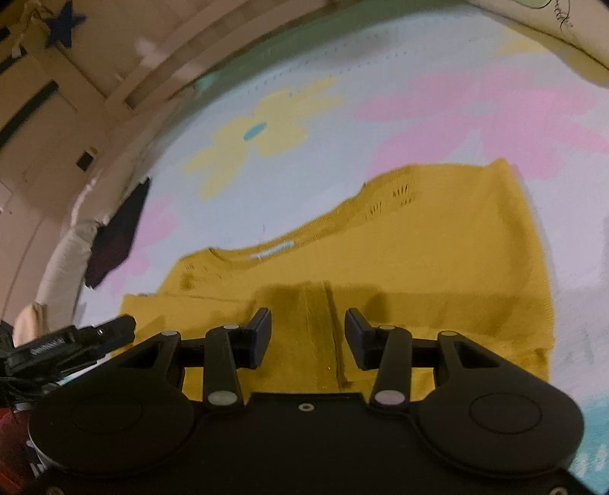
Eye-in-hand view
<question>what is distance of pixel 310,99 to the camera
(in metres) Tell me briefly.</question>
<answer>0.404 meters or so.</answer>
<question>what is distance of pixel 544,261 to the camera
(in metres) Tell me briefly.</question>
<answer>0.137 meters or so.</answer>
<question>what is distance of pixel 531,313 to the camera
(in metres) Tell me briefly.</question>
<answer>0.123 meters or so.</answer>
<question>what is distance of pixel 380,12 to the camera
(in metres) Tell me briefly.</question>
<answer>0.522 meters or so.</answer>
